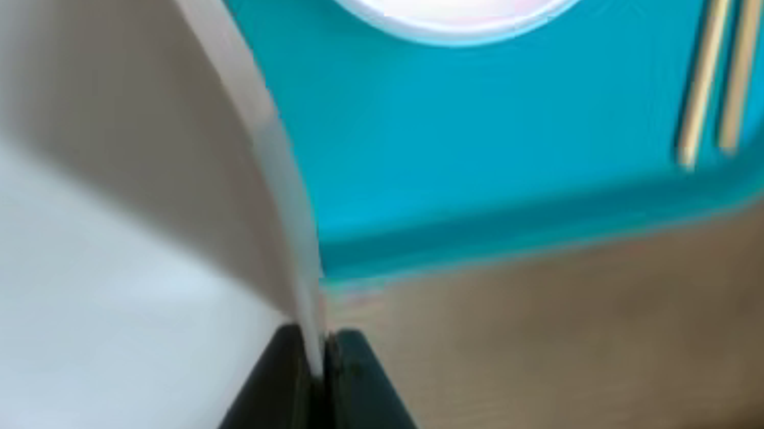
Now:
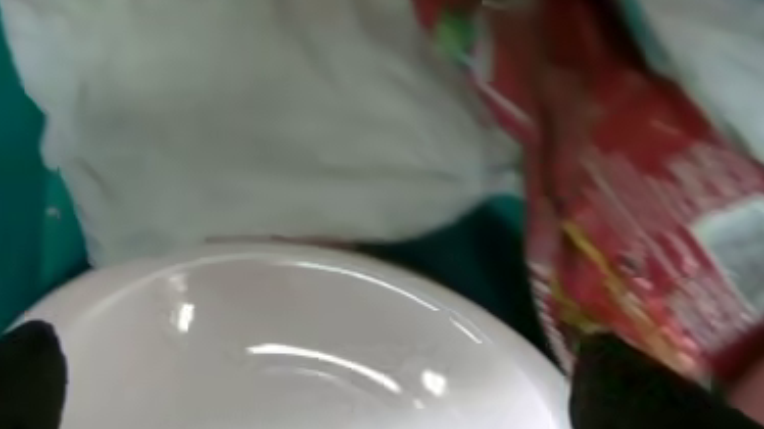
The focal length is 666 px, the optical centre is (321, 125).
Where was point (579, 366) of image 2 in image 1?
on the gripper
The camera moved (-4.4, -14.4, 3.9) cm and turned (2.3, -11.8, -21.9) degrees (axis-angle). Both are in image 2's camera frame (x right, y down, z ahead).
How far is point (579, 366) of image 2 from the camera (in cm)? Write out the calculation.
In image 1: it moves with the camera, so can't triangulate
Depth ≈ 9.4 cm
